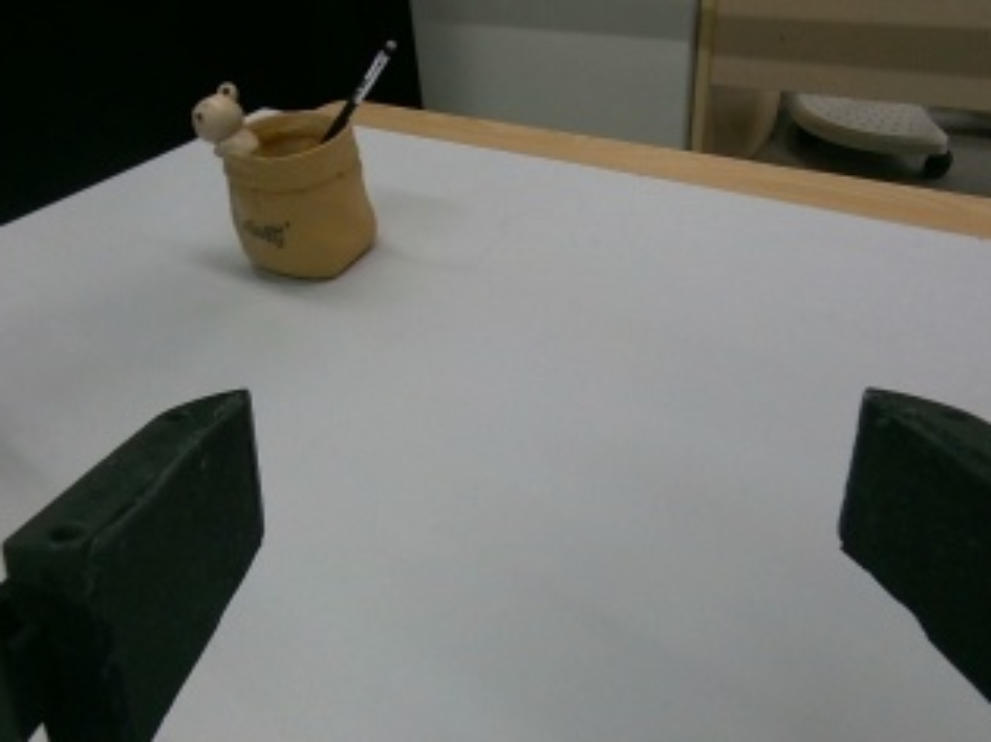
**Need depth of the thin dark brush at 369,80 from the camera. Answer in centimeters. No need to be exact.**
37 cm

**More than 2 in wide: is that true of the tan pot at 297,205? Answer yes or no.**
yes

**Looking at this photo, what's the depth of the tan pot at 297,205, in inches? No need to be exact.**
15 in

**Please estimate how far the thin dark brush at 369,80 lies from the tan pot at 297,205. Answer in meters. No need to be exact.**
0.08 m

